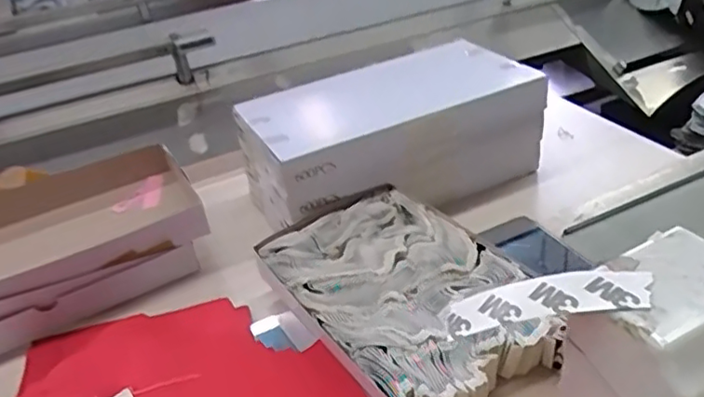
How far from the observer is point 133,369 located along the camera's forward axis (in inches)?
17.46

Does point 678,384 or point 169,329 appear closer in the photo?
point 678,384

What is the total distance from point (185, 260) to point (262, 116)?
0.557 feet

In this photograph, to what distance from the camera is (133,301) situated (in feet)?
1.948

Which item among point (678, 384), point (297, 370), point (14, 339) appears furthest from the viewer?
point (14, 339)

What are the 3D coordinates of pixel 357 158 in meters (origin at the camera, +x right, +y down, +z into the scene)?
(0.005, -0.039, 0.603)

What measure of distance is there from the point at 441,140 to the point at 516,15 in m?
0.909

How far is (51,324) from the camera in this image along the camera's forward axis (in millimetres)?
561

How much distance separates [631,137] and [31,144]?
0.919 meters

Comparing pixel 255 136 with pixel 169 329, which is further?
pixel 255 136

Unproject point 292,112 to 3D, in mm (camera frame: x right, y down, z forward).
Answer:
(-66, -95, 676)

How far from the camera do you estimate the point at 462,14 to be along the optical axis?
141.8 cm

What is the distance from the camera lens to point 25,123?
1003 millimetres

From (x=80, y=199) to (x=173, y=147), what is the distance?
0.399 meters

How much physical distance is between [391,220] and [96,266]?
27.4 cm

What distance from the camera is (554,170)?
2.392 ft

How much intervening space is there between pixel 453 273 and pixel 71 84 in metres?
0.895

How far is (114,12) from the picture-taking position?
1.563 metres

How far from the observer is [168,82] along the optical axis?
117.4 centimetres

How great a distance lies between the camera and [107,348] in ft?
1.610

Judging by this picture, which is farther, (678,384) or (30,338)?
(30,338)

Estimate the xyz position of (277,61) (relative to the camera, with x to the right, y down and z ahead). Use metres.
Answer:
(-0.146, -0.270, 1.205)

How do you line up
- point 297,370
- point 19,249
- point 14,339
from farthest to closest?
point 19,249 > point 14,339 > point 297,370
